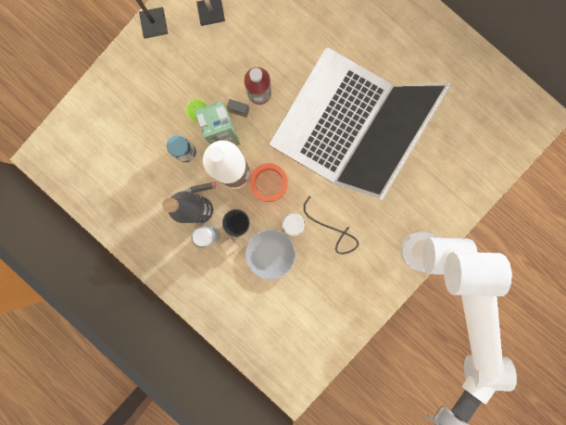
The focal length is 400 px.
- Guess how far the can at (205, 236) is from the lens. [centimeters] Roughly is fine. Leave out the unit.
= 99
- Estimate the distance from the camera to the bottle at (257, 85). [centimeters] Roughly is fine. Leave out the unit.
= 102
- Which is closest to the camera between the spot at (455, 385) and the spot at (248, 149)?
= spot at (248, 149)
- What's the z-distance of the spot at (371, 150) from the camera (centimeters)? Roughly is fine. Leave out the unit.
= 106
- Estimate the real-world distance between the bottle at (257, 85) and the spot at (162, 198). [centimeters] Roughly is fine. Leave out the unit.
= 41
